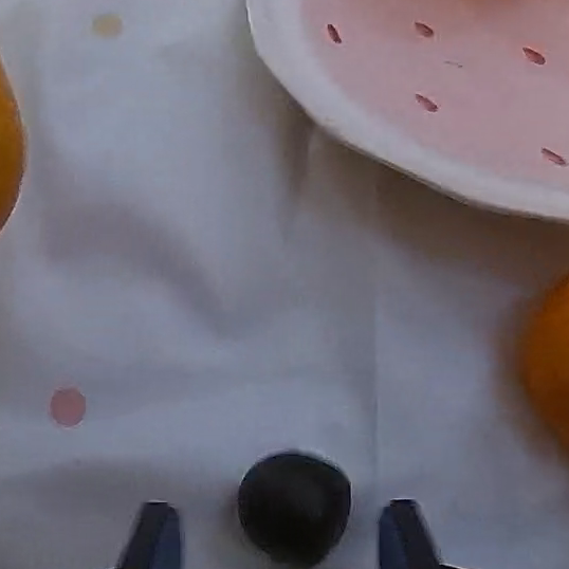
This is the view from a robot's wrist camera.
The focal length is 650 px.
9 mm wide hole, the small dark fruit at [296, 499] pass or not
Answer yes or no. No.
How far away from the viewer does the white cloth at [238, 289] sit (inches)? 6.4 in.
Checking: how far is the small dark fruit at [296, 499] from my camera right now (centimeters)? 12.7 cm.
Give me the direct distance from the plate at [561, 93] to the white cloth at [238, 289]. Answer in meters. 0.110 m.
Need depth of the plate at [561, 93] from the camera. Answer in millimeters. 167 mm.
